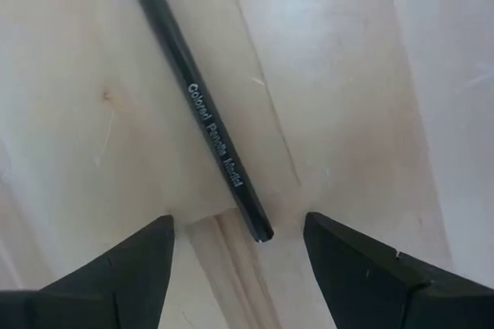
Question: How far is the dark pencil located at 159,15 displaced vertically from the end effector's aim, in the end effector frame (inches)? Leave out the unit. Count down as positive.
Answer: -2.6

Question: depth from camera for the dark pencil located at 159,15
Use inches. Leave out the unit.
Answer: 3.5

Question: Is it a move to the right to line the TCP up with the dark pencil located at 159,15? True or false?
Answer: False.

